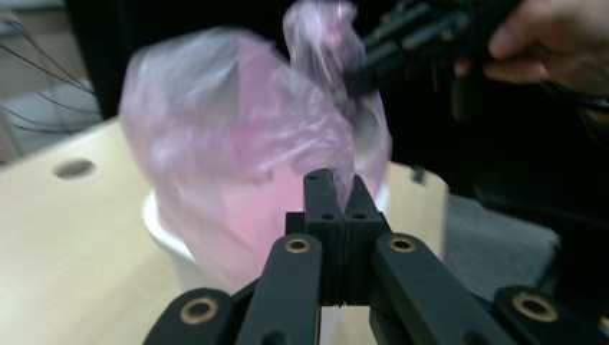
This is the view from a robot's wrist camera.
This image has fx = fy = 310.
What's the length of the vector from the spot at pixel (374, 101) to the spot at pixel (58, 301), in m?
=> 0.334 m
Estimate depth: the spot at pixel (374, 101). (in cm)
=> 20.6 cm
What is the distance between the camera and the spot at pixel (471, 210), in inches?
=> 59.5 in
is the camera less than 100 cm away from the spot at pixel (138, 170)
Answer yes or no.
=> Yes
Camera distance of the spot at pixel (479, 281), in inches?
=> 46.1 in
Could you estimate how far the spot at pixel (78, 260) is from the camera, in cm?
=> 32.7 cm
